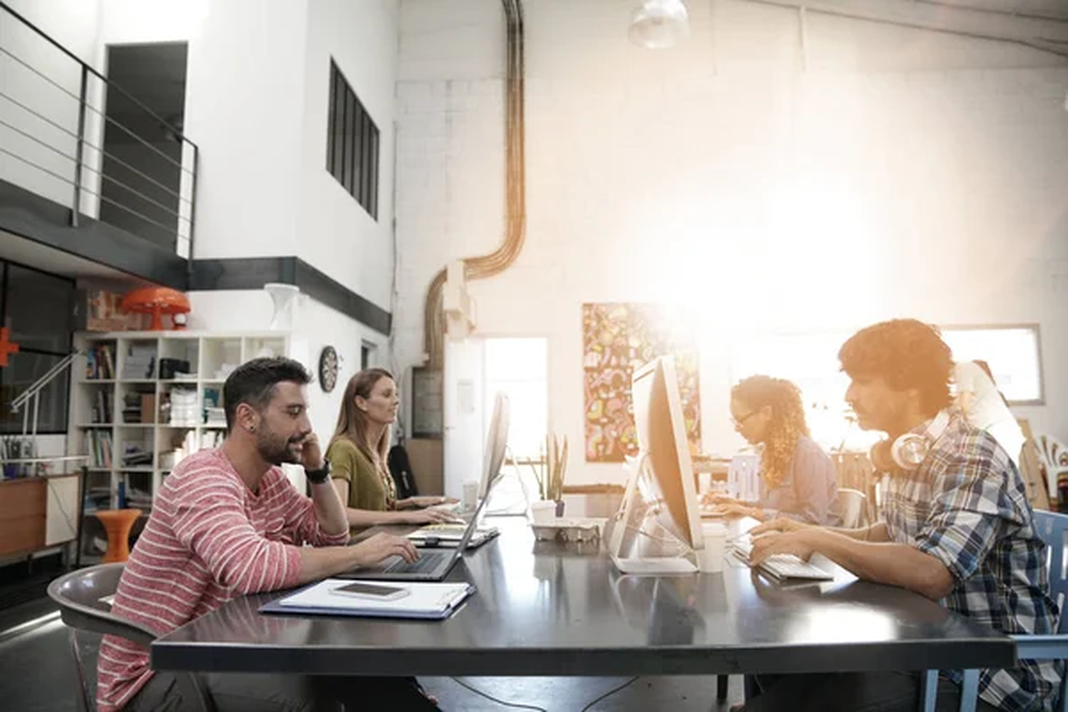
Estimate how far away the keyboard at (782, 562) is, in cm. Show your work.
Opposite edges: (733, 544), (833, 579)
Physical size across the line of sight ≈ 21.7 cm
Size in pixels = √((833 − 733)² + (579 − 544)²) = 106 px
Focal length ≈ 690 px
Depth = focal length × physical size / size in pixels = 690 × 21.7 / 106 = 141.3 cm
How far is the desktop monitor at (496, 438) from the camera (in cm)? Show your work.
Opposite edges: (503, 392), (487, 495)
Physical size across the line of sight ≈ 27.8 cm
Size in pixels = √((503 − 487)² + (495 − 392)²) = 104 px
Depth = focal length × physical size / size in pixels = 690 × 27.8 / 104 = 184.4 cm
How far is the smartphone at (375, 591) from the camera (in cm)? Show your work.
Opposite edges: (336, 587), (409, 593)
Physical size across the line of sight ≈ 12.5 cm
Size in pixels = √((409 − 336)² + (593 − 587)²) = 73 px
Depth = focal length × physical size / size in pixels = 690 × 12.5 / 73 = 118.2 cm
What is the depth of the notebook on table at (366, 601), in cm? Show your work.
Opposite edges: (270, 600), (460, 606)
Physical size across the line of sight ≈ 30.4 cm
Size in pixels = √((460 − 270)² + (606 − 600)²) = 190 px
Depth = focal length × physical size / size in pixels = 690 × 30.4 / 190 = 110.4 cm
